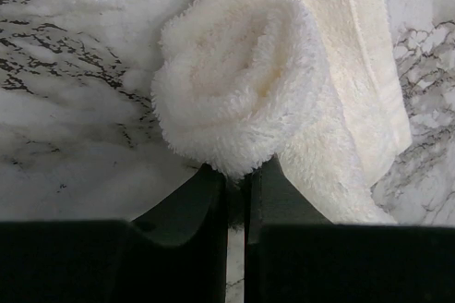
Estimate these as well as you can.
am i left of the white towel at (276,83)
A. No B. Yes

B.

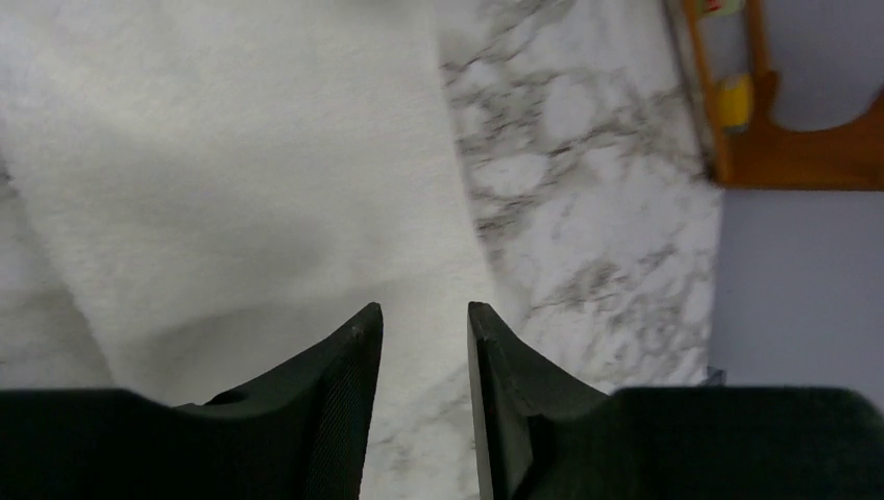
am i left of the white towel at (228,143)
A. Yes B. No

B.

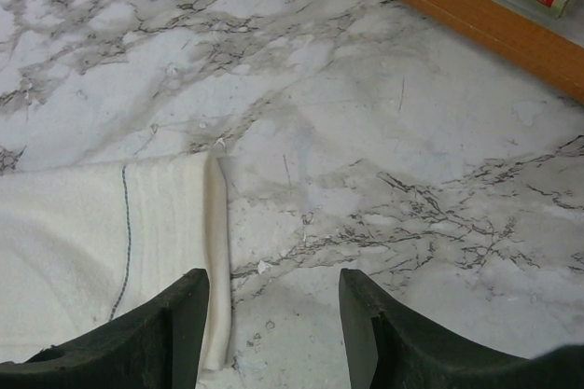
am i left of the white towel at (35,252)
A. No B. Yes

A.

